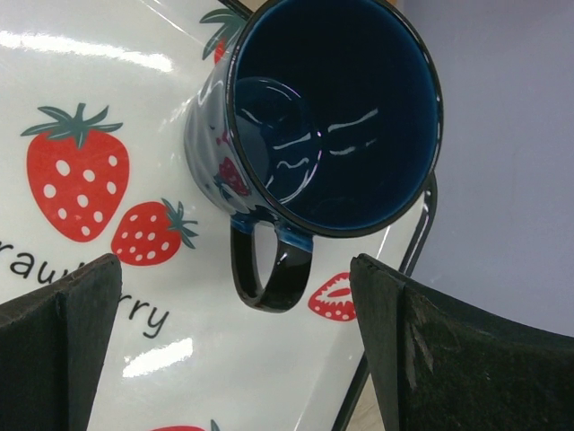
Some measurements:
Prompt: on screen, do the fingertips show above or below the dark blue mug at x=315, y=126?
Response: In the photo, the fingertips are below the dark blue mug at x=315, y=126.

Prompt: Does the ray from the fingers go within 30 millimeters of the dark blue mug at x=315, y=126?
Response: no

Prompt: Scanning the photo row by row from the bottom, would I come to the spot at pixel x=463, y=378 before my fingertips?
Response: Yes.

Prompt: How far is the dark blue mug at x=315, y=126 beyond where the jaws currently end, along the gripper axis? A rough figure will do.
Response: That'd be 9 centimeters.

